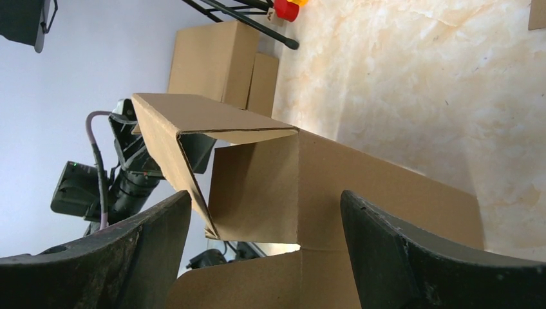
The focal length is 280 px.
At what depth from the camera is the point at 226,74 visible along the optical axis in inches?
22.13

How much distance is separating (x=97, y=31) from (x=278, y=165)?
0.693m

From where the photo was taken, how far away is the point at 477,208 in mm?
290

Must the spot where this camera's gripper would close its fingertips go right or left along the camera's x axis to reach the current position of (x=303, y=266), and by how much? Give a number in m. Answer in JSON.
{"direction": "right", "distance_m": 0.019}

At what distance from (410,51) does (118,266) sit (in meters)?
0.405

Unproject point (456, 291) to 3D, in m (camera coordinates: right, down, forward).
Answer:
(0.038, 0.028, 0.057)

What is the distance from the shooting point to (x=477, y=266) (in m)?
0.052

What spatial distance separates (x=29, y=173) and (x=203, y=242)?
0.496 m

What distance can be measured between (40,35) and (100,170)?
25.7 centimetres

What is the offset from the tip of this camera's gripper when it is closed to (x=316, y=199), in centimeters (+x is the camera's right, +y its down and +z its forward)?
(2.7, 0.2, 0.0)

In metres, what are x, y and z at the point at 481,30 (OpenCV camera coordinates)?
(0.227, -0.137, 0.299)

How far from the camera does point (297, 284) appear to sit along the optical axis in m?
0.135

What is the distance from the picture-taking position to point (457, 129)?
315mm

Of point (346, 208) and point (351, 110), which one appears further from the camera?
point (351, 110)

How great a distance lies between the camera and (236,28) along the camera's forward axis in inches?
21.65

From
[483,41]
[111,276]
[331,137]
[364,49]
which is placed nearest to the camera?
[111,276]

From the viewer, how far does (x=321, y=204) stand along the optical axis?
0.151 meters

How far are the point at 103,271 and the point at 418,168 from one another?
0.361 meters

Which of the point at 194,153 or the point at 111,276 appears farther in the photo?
the point at 194,153

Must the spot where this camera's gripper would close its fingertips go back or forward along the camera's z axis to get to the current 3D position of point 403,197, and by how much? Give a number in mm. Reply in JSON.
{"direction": "forward", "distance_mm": 54}

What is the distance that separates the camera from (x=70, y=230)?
69.0cm

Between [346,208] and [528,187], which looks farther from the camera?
[528,187]

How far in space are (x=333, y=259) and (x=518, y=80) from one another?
27.5 cm

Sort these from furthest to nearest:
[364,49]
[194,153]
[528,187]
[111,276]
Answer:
1. [364,49]
2. [194,153]
3. [528,187]
4. [111,276]

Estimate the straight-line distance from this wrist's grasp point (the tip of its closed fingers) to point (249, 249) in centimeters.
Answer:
57.6

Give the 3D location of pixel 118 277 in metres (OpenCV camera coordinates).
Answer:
(-0.043, 0.033, 0.076)

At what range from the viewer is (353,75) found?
447 millimetres
